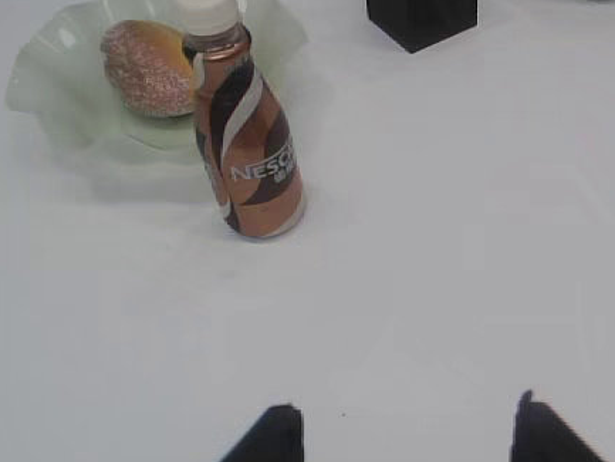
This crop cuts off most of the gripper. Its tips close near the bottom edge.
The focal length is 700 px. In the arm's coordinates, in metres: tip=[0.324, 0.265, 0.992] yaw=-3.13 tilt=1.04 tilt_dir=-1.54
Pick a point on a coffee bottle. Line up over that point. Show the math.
Coffee bottle: at (247, 128)
Going straight down, the gripper lands: below the image
Error right in the image ≈ -0.095 m
Error up in the image ≈ 0.266 m
Image right, in the arm's axes = (cos(yaw), sin(yaw)) = (cos(-3.13), sin(-3.13)) = (-1.000, -0.012)
Image up, in the arm's axes = (-sin(yaw), cos(yaw)) = (0.012, -1.000)
Move = error right × image right + error up × image up = -0.095 × (-1.000, -0.012) + 0.266 × (0.012, -1.000) = (0.098, -0.265) m
New position = tip + move = (0.324, 0.265) + (0.098, -0.265) = (0.422, 0.000) m
Length of the move = √(0.098² + (-0.265)²) = 0.283 m
Lined up to begin with (within 0.02 m)? 0.283 ≥ 0.02, so no
